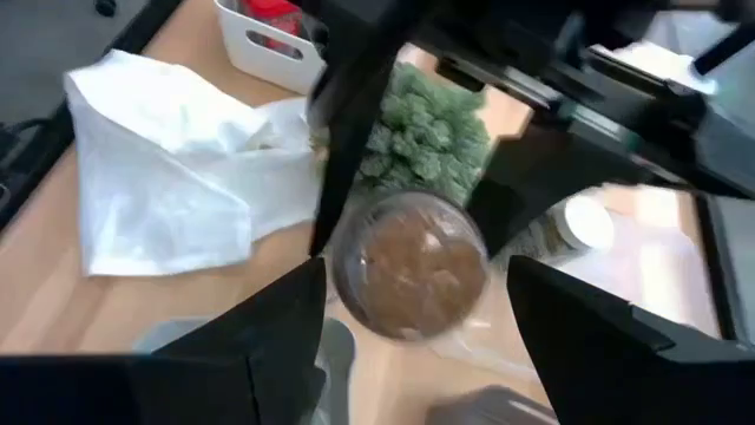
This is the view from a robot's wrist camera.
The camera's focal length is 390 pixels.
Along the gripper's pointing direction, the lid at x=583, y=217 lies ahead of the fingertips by 200 mm.
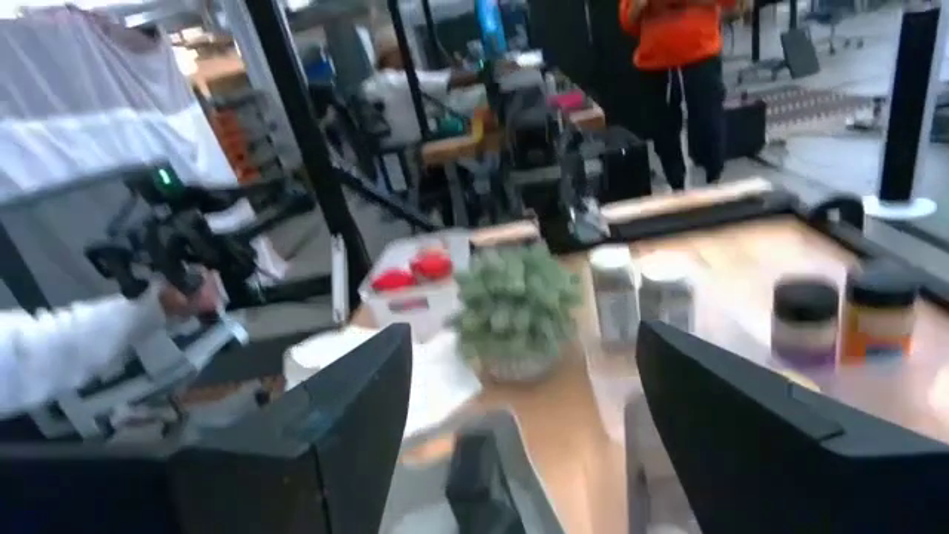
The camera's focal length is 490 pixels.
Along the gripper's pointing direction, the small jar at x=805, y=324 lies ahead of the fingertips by 246 mm.
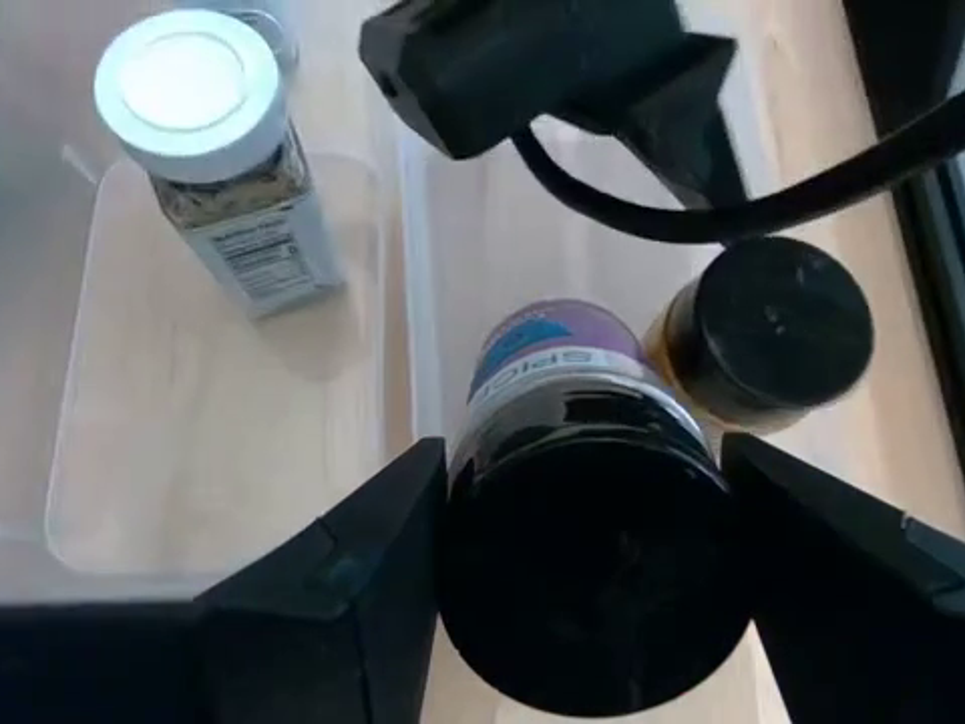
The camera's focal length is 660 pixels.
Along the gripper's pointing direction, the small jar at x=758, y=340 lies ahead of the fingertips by 53 mm.
